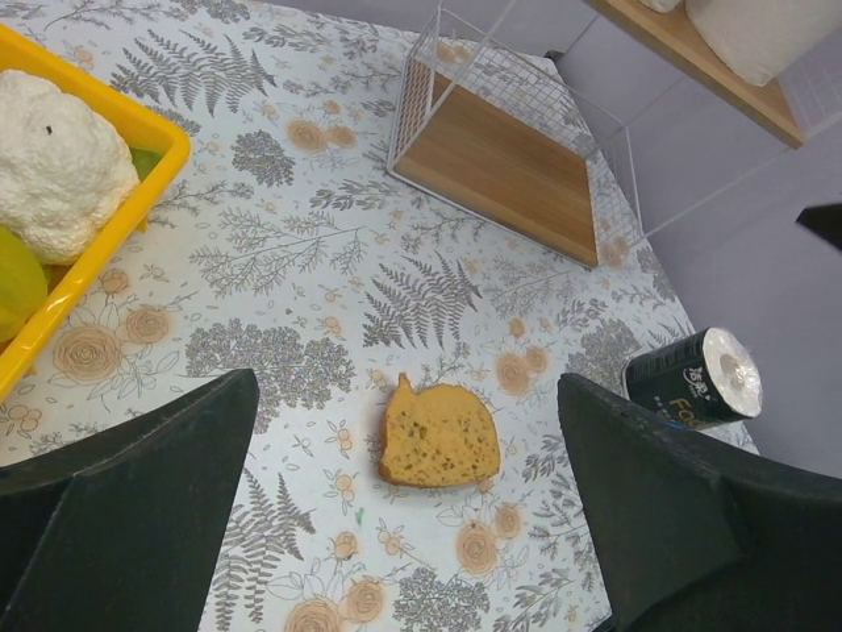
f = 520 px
If I slice the image with a vertical cut through the gripper, which piece, right or left, would contain the cauliflower?

Left.

Which side of the gripper, from the camera's view, would an incorrect description put the cauliflower on, left or right?

Right.

